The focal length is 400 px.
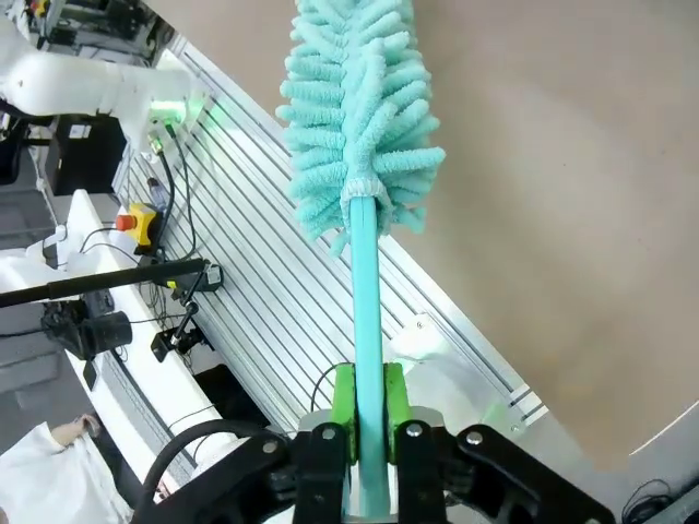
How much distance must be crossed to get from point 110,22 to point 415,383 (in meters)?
2.406

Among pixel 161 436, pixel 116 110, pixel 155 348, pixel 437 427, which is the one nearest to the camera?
pixel 437 427

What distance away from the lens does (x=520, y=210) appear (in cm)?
35.4

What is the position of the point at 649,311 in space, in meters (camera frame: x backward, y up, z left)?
(-0.300, -0.040, -0.291)

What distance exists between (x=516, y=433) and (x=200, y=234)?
695mm

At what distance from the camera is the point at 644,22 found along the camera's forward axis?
0.816ft

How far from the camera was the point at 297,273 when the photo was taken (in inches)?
26.45

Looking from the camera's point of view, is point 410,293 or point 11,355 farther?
point 11,355

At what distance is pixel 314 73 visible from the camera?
0.148m

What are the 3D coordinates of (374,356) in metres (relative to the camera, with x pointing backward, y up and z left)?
(-0.126, -0.028, -0.009)

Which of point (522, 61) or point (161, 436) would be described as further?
point (161, 436)

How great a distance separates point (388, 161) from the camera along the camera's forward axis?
138mm

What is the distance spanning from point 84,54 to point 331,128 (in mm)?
2325

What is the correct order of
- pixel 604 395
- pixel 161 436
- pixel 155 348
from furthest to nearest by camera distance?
pixel 161 436, pixel 155 348, pixel 604 395

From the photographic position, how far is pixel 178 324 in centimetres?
78.9

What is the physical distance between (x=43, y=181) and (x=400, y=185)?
14.211 ft

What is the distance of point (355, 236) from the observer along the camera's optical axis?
13.5 centimetres

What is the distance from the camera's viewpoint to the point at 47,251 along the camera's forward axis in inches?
34.05

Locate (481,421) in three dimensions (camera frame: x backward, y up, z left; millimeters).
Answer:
(-529, -223, -196)

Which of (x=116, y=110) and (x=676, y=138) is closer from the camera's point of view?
(x=676, y=138)

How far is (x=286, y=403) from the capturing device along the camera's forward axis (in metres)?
0.734

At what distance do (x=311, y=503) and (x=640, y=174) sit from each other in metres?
0.379

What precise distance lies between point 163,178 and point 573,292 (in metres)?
0.830
